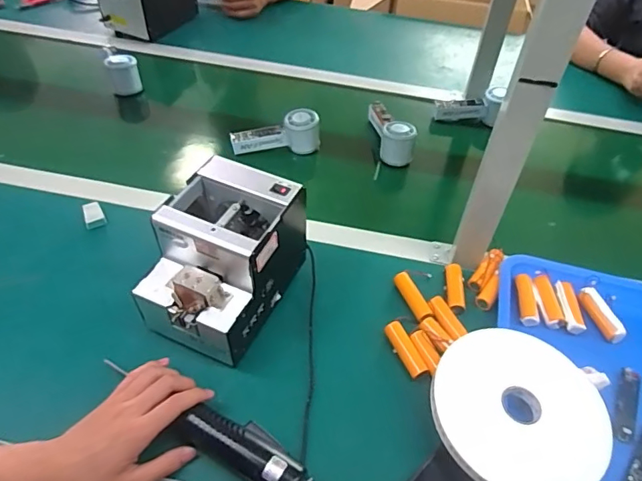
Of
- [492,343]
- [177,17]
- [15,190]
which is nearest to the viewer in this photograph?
[492,343]

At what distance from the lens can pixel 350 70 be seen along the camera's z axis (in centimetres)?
105.0

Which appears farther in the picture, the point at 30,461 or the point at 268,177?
the point at 268,177

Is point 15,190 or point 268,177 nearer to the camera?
point 268,177

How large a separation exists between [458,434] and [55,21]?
49.50 inches

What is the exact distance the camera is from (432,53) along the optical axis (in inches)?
44.59

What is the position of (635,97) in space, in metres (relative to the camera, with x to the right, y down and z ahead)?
(0.686, -0.311, 1.004)

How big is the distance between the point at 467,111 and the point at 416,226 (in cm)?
30.0

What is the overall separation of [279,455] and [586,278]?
0.460 metres

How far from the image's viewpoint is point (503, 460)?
44.6 cm

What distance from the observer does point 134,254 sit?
2.203 ft

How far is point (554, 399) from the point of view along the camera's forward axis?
19.47 inches

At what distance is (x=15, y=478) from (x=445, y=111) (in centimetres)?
84.1

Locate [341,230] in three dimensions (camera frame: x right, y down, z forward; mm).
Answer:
(32, -16, 722)

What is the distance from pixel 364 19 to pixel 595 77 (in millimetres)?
589

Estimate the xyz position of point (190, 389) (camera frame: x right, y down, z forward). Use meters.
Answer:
(-0.134, 0.153, 0.498)

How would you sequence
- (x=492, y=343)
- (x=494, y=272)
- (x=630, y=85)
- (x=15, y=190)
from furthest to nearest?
(x=630, y=85) > (x=15, y=190) > (x=494, y=272) > (x=492, y=343)

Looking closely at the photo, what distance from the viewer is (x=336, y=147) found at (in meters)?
0.888

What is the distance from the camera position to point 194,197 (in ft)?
1.917

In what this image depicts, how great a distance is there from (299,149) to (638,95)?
75.2cm

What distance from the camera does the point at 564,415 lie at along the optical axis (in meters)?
0.484

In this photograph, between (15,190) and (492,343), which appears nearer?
(492,343)

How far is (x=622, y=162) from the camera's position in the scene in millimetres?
1047
